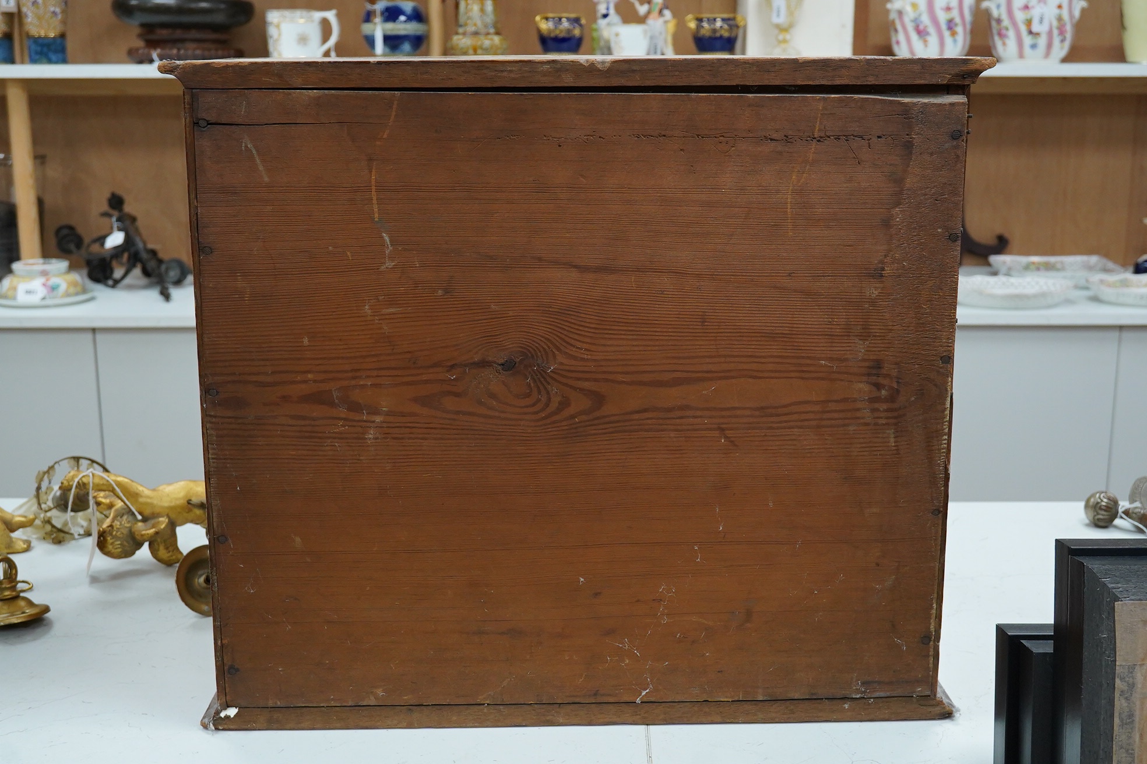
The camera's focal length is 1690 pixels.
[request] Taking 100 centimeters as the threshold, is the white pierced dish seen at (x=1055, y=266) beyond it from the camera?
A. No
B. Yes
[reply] B.
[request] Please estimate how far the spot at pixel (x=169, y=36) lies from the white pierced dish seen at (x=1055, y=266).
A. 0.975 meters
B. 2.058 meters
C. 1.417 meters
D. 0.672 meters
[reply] C.
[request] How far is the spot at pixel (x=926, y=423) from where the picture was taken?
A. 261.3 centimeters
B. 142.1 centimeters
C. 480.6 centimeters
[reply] B.
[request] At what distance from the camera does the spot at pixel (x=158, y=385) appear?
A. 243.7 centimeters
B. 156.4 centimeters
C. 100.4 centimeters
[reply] A.
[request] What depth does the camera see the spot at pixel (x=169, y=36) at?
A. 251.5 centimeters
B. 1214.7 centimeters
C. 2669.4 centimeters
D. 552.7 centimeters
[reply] A.
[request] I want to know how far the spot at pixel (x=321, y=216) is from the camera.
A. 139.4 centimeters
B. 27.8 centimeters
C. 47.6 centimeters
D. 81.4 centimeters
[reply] A.
